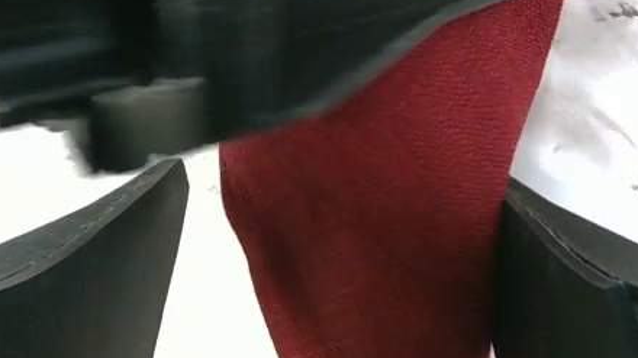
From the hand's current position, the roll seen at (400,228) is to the right.
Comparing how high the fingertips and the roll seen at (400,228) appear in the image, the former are higher.
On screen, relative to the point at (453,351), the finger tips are higher.
